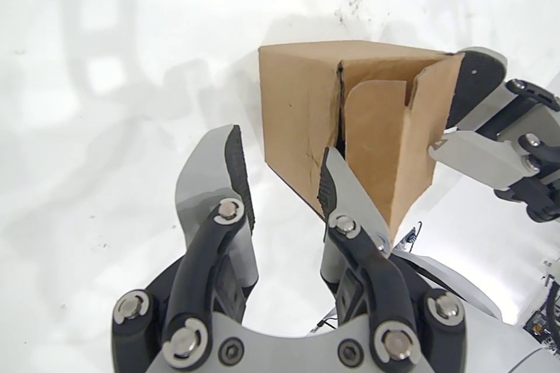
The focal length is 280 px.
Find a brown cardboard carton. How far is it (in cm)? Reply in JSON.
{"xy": [373, 101], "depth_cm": 12.1}
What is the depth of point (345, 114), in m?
0.129
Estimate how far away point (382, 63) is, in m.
0.123
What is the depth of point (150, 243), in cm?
19.0
